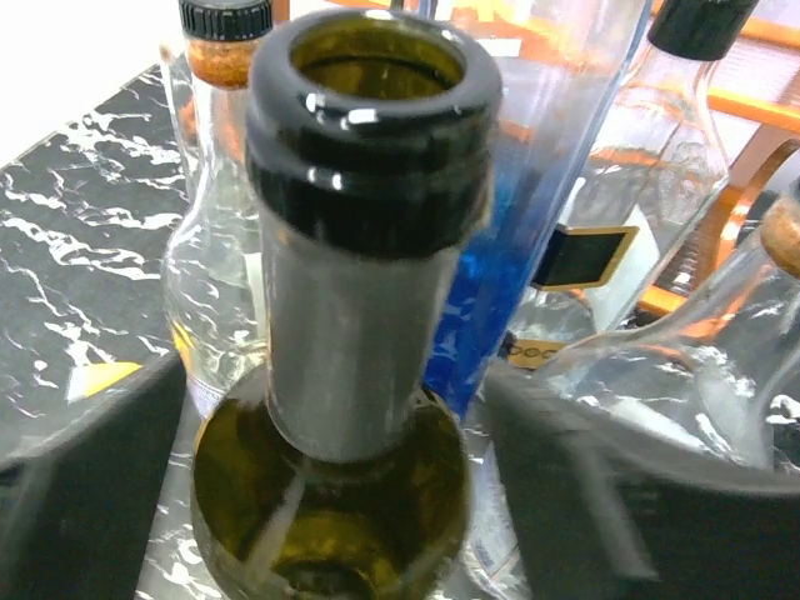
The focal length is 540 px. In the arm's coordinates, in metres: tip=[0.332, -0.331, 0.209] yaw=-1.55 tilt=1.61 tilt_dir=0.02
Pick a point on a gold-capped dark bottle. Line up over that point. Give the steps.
Gold-capped dark bottle: at (331, 490)
Spot straight below the gripper: (314, 575)
Gap right in the image ≈ 0.000 m
Gap up in the image ≈ -0.041 m (as if seen from straight overhead; perspective puts the point's pixel above the landing spot)
Image right, in the arm's axes = (cos(yaw), sin(yaw)) = (cos(-1.55), sin(-1.55)) = (0.021, -1.000)
Image up, in the arm's axes = (-sin(yaw), cos(yaw)) = (1.000, 0.021)
Move = gap right * image right + gap up * image up = 0.000 * (0.021, -1.000) + (-0.041) * (1.000, 0.021) = (-0.041, -0.001) m
New position = tip + move = (0.332, -0.331) + (-0.041, -0.001) = (0.291, -0.332) m
Distance to move = sqrt((-0.041)^2 + (-0.001)^2) = 0.041 m
Lined up to begin with (within 0.02 m)? 0.041 >= 0.02, so no
